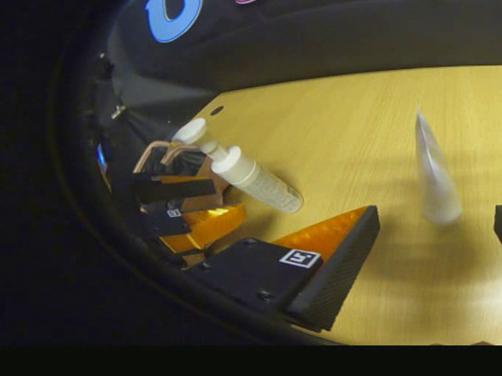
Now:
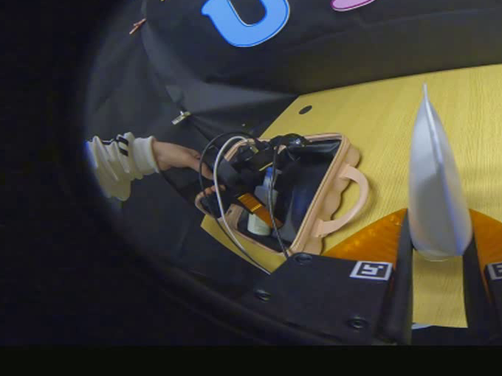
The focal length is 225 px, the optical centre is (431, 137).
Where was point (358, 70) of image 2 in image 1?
[266, 71]
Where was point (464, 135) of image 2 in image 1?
[334, 163]
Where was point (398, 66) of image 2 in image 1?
[303, 68]
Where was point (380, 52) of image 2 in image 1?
[285, 51]
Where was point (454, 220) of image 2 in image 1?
moved
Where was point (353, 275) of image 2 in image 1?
on the gripper
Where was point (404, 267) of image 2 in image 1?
on the gripper
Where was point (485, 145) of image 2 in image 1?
[353, 182]
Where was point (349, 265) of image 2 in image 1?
on the gripper
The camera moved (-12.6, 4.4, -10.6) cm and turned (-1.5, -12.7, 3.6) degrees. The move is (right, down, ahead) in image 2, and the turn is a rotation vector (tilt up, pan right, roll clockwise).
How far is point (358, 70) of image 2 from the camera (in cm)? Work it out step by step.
In image 1: (266, 71)
Lens distortion: too large to triangulate
Depth ~ 63.2 cm
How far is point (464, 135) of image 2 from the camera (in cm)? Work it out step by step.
In image 1: (334, 163)
Lens distortion: too large to triangulate
Depth ~ 41.2 cm
